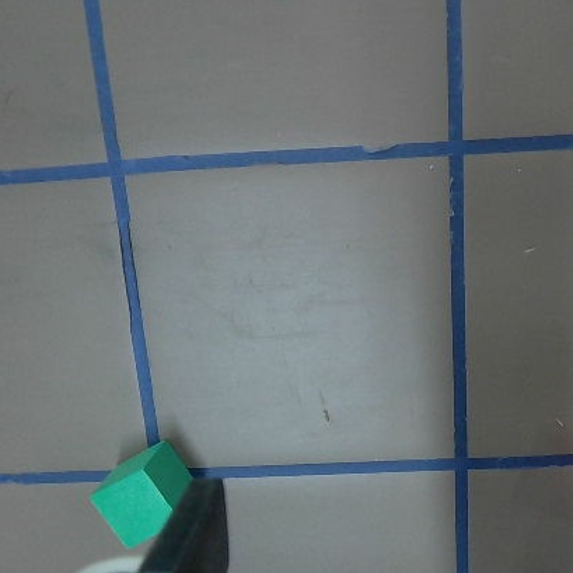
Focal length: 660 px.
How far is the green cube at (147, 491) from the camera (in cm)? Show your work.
Physical span: about 6.6 cm
Edges: (107, 521), (184, 465)
Span in pixels = sqrt((184 - 107)^2 + (521 - 465)^2) = 95 px
Distance = focal length * physical span / span in pixels = 660 * 6.6 / 95 = 45.9 cm
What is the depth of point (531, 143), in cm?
44.9
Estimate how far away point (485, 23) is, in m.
0.431
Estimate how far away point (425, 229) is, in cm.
46.6
